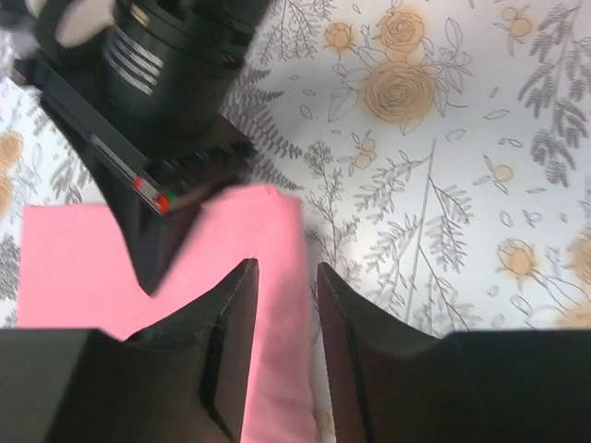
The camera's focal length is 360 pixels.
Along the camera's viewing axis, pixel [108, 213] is 22.6 cm out.
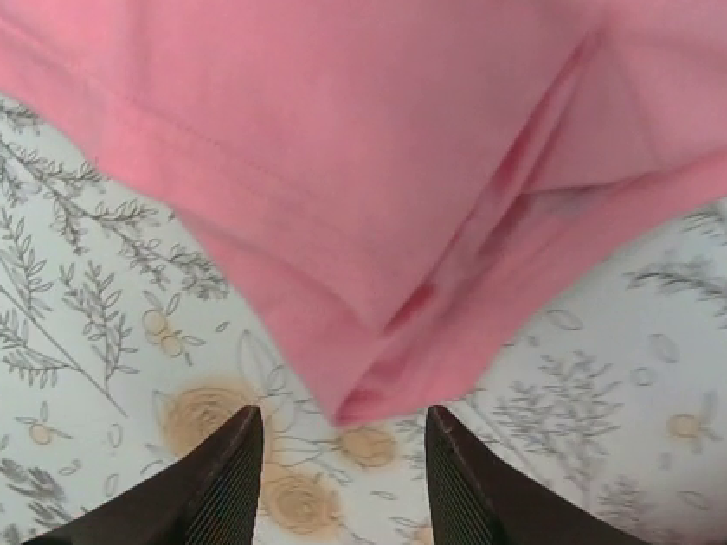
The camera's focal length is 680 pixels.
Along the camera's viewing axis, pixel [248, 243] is 21.0 cm out.
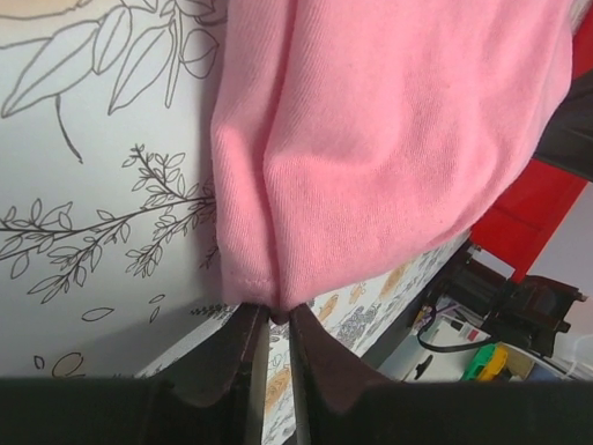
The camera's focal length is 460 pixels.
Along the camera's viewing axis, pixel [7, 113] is 6.4 cm out.
